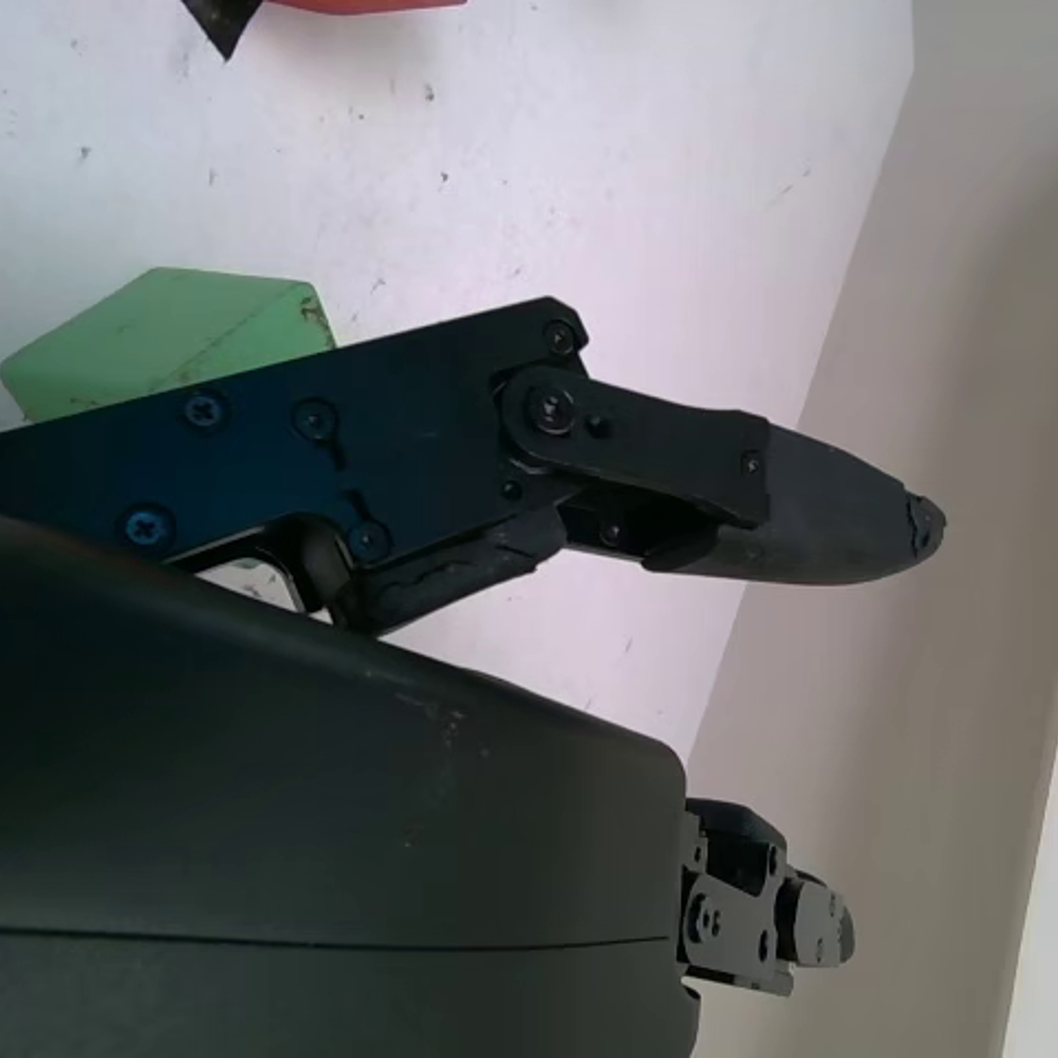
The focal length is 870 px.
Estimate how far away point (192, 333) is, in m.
0.180
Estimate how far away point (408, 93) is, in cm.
27.6
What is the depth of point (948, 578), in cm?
90.6
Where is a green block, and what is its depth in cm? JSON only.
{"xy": [175, 329], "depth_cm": 18.3}
